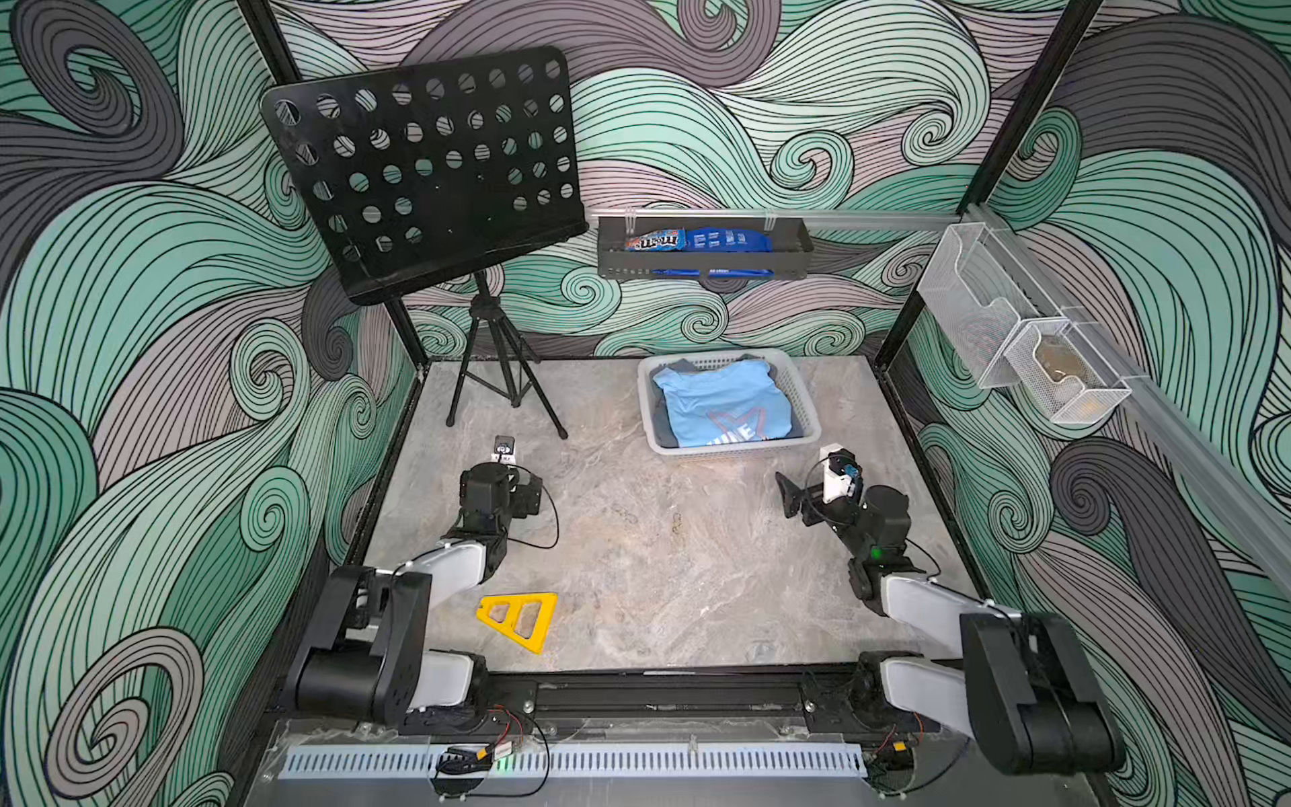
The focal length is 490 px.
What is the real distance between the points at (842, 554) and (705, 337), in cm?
58.8
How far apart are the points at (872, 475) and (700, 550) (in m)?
0.402
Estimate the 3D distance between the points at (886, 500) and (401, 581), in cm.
61.5
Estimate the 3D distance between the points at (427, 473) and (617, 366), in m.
0.501
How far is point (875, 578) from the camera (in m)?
0.657
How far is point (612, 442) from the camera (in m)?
1.077
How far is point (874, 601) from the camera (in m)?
0.660
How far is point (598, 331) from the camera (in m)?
1.214
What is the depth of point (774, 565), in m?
0.900
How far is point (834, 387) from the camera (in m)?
1.192
